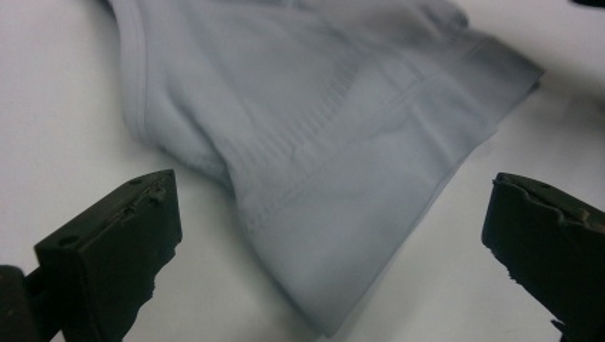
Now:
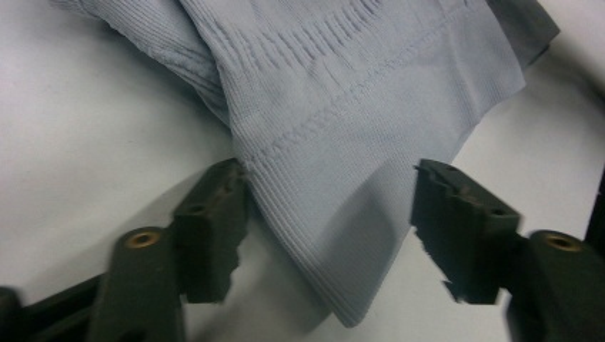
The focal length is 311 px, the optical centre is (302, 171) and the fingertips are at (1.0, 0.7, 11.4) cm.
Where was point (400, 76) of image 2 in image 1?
[367, 145]
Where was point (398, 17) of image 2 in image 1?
[362, 103]
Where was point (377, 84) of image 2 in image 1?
[346, 156]
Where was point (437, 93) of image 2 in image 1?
[407, 152]
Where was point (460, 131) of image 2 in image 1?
[437, 178]
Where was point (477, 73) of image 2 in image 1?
[446, 127]
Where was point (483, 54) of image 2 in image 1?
[449, 112]
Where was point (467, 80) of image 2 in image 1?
[436, 136]
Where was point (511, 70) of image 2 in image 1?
[480, 120]
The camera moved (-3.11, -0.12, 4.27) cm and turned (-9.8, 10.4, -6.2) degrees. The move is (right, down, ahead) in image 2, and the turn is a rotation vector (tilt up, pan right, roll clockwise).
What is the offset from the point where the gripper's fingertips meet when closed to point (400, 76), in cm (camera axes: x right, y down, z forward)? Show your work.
Match in image 1: (367, 145)
Lens distortion: small
Without the rotation = (367, 145) rotated by (9.8, -10.4, 6.2) degrees = (316, 96)
Parallax in x = 316 - 400 = -84 px
Pixels from centre = 316 - 302 = 14 px
Depth = (focal length × move right - pixels from centre × move ahead) / parallax = (311 × (-3.11) - 14 × 4.27) / (-84) = (-967.21 - 59.78) / (-84) = -1026.99 / (-84) = 12.2 cm
Right of the camera = (x - centre x) × depth / focal length = (400 - 302) × 12.2 / 311 = 3.8 cm
Down from the camera = (y - centre y) × depth / focal length = (76 - 171) × 12.2 / 311 = -3.7 cm
Offset = (right, down, depth) - fingertips = (3.8, -3.7, 12.2) - (1.0, 0.7, 11.4) = (2.8, -4.4, 0.8) cm
Between the fingers? no
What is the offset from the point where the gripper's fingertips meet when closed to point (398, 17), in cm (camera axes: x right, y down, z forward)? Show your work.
Match in image 1: (362, 103)
Lens distortion: small
Without the rotation = (362, 103) rotated by (9.8, -10.4, 6.2) degrees = (317, 51)
Parallax in x = 317 - 398 = -81 px
Pixels from centre = 317 - 302 = 15 px
Depth = (focal length × move right - pixels from centre × move ahead) / parallax = (311 × (-3.11) - 15 × 4.27) / (-81) = (-967.21 - 64.05) / (-81) = -1031.26 / (-81) = 12.7 cm
Right of the camera = (x - centre x) × depth / focal length = (398 - 302) × 12.7 / 311 = 3.9 cm
Down from the camera = (y - centre y) × depth / focal length = (17 - 171) × 12.7 / 311 = -6.3 cm
Offset = (right, down, depth) - fingertips = (3.9, -6.3, 12.7) - (1.0, 0.7, 11.4) = (2.9, -7.0, 1.3) cm
Between the fingers? no
